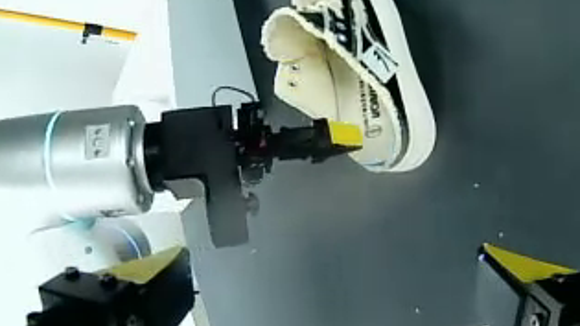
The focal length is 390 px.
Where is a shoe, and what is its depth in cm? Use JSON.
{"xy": [345, 58], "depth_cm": 34.7}
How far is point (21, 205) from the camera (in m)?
0.24
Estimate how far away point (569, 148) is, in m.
0.27
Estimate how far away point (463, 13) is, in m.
0.35
